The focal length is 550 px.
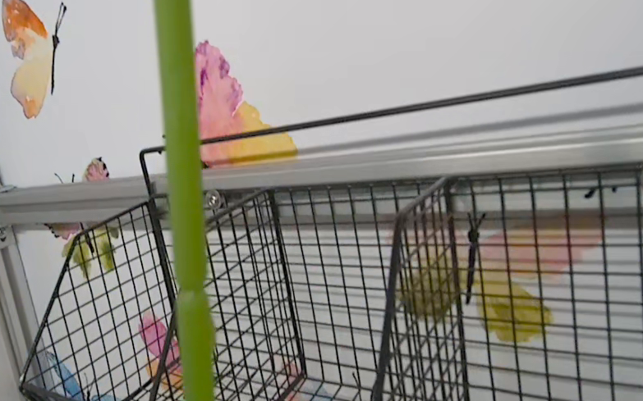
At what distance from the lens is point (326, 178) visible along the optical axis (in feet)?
1.121

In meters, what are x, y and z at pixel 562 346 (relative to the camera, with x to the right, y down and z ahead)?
(0.127, 0.076, 0.341)

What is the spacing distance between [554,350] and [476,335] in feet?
0.130

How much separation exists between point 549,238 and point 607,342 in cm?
5.9

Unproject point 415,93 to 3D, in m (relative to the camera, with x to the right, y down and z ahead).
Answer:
(0.050, -0.057, 0.344)

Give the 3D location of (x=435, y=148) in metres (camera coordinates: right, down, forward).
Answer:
(0.058, -0.026, 0.326)

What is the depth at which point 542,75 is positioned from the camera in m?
0.316

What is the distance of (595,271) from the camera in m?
0.323

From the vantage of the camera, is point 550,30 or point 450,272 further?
point 450,272

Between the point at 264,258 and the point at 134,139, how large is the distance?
156 mm

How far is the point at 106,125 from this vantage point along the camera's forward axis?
46.1cm

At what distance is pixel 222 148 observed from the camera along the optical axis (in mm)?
409

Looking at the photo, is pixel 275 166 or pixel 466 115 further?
pixel 275 166

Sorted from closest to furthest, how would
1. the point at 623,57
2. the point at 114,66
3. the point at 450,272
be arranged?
1. the point at 623,57
2. the point at 450,272
3. the point at 114,66

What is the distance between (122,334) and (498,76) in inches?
15.28

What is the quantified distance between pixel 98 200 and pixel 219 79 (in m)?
0.146

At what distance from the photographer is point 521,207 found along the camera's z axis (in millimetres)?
318

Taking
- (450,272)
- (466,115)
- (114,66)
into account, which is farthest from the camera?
(114,66)

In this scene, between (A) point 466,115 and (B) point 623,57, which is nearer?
(B) point 623,57

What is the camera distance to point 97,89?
0.453 metres

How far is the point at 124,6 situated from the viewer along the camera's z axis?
0.421m

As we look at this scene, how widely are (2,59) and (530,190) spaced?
47.4 cm

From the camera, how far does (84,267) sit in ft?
1.711
